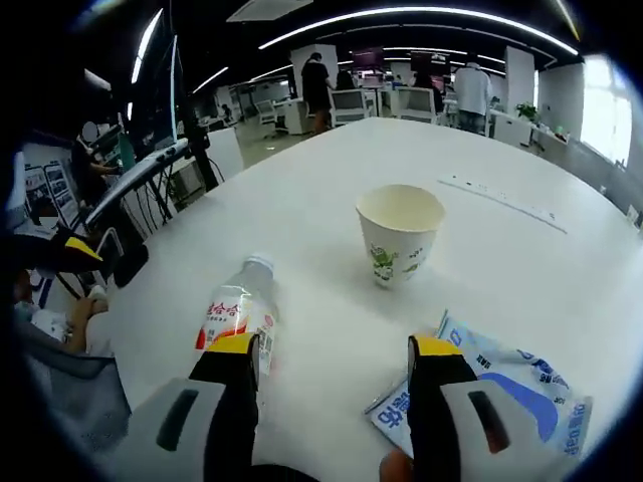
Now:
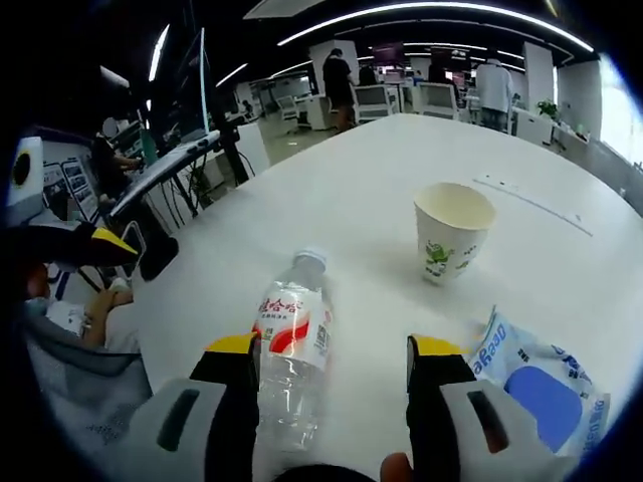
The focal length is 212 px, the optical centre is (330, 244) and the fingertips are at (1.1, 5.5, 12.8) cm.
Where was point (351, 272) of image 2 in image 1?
[302, 277]
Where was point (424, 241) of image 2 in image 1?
[368, 245]
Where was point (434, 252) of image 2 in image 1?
[378, 256]
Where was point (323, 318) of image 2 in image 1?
[262, 322]
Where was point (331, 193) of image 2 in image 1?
[291, 198]
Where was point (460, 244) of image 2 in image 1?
[405, 247]
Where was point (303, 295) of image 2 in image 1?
[244, 299]
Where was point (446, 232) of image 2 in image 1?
[388, 235]
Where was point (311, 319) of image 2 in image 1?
[249, 323]
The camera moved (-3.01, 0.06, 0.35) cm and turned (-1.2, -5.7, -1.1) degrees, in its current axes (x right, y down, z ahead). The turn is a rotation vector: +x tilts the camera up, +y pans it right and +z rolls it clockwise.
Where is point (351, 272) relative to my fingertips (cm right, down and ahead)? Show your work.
In image 1: (302, 277)
Lens distortion: small
Without the rotation = (302, 277) rotated by (1.2, 5.7, 1.1) degrees = (323, 272)
Shift in x = 323 - 351 = -28 px
Pixels from centre = 323 - 330 = -7 px
Depth = (focal length * move right - pixels from centre * move ahead) / shift = (212 * (-3.01) - (-7) * 0.35) / (-28) = (-638.12 - (-2.45)) / (-28) = -635.67 / (-28) = 22.7 cm
Right of the camera = (x - centre x) * depth / focal length = (351 - 330) * 22.7 / 212 = 2.2 cm
Down from the camera = (y - centre y) * depth / focal length = (272 - 244) * 22.7 / 212 = 3.0 cm
From the fingertips = (right, down, depth) - fingertips = (2.2, 3.0, 22.7) - (1.1, 5.5, 12.8) = (1.1, -2.5, 9.9) cm
Would closing now pinch that exact spot? no
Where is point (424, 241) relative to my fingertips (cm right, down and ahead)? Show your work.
In image 1: (368, 245)
Lens distortion: too large to triangulate
Depth ~ 16.8 cm
Right of the camera ~ 8.0 cm
Down from the camera ~ -0.3 cm
From the fingertips = (right, down, depth) - fingertips = (8.0, -0.3, 16.8) - (1.1, 5.5, 12.8) = (6.9, -5.8, 4.0) cm
Would closing now pinch that exact spot? no
